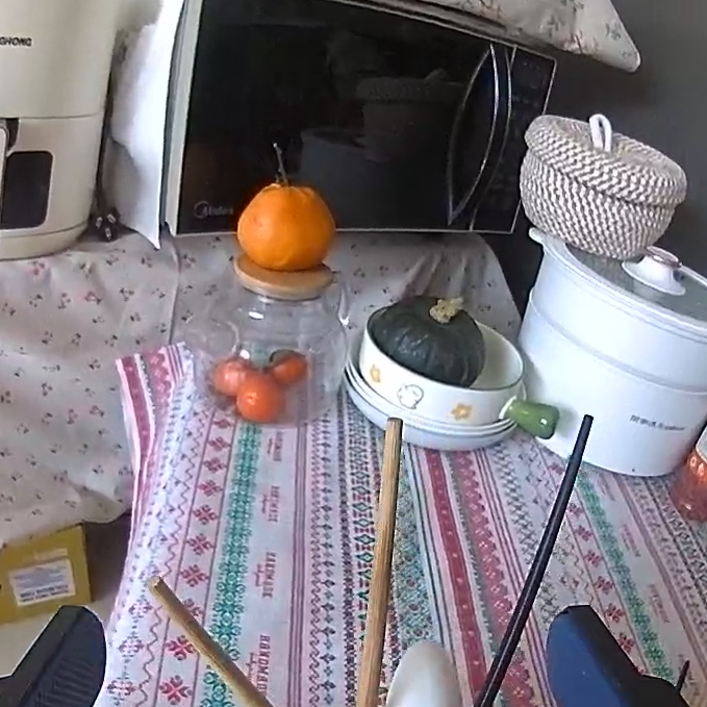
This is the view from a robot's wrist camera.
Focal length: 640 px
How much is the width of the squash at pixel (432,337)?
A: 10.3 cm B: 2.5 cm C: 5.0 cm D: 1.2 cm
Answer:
A: 10.3 cm
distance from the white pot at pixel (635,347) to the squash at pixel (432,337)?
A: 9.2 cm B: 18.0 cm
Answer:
B: 18.0 cm
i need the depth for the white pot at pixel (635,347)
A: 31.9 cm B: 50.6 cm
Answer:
B: 50.6 cm
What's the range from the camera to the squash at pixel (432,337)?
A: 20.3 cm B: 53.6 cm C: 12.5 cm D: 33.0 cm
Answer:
B: 53.6 cm
